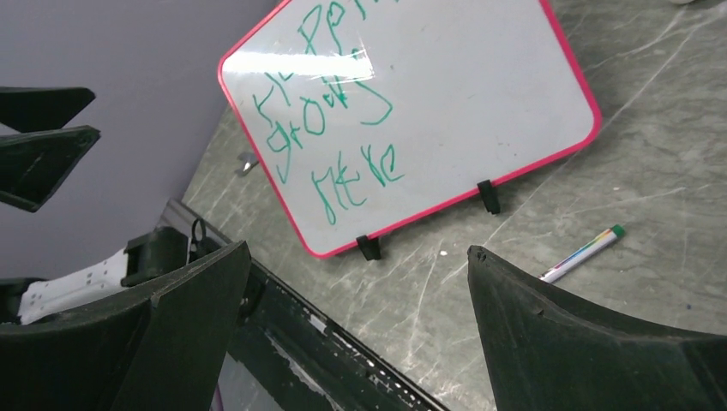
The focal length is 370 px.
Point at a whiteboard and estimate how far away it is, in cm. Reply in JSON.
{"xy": [405, 98], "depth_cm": 37.6}
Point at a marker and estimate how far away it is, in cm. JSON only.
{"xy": [614, 233], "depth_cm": 31.3}
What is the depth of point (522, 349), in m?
0.095
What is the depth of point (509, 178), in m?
0.354
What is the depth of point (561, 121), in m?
0.326
